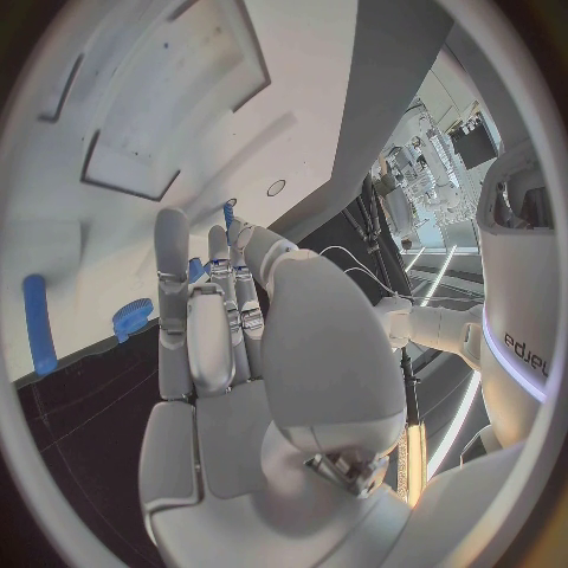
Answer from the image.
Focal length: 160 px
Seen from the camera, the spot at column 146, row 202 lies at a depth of 7 cm.
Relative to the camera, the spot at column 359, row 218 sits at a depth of 65 cm.
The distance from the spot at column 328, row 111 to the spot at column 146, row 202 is 14 cm.
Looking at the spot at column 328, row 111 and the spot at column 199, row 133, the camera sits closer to the spot at column 199, row 133.
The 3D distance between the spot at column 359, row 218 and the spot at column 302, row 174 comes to 61 cm.
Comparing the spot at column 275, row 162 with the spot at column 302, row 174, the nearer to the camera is the spot at column 275, row 162.
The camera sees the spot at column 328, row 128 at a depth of 12 cm.
